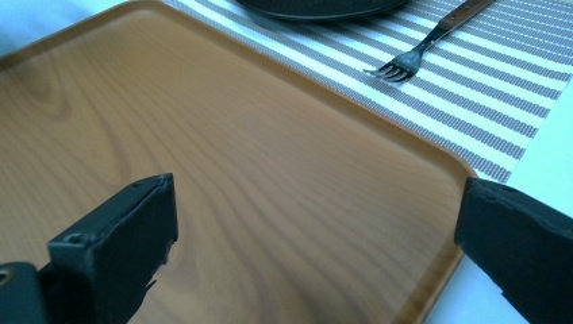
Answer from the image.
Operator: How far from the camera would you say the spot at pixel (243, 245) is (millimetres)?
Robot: Somewhere near 156mm.
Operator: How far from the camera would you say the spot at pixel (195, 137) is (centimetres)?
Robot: Close to 20.5cm.
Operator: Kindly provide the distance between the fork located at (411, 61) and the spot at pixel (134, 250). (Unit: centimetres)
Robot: About 23.8cm.
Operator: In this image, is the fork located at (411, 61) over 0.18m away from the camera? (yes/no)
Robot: yes
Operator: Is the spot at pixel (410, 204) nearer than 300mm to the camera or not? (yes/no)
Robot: yes
